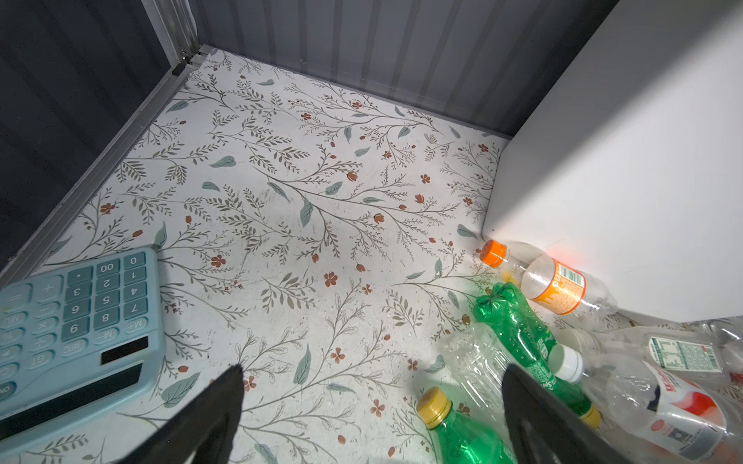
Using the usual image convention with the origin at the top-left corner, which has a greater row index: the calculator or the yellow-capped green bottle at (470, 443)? the yellow-capped green bottle
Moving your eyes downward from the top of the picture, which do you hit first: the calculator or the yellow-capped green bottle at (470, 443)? the calculator
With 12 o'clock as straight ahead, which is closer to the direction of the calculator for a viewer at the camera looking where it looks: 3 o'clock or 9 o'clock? 9 o'clock
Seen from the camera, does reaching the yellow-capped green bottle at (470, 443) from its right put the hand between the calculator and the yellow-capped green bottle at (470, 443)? no
